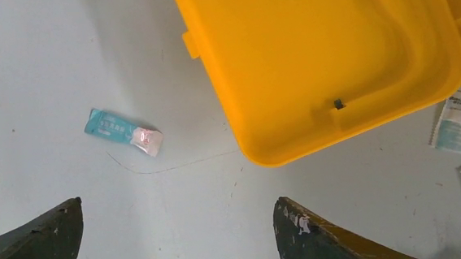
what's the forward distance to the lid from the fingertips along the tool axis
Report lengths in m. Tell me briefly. 0.154 meters ahead.
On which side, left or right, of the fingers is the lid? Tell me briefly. I'm going with right.
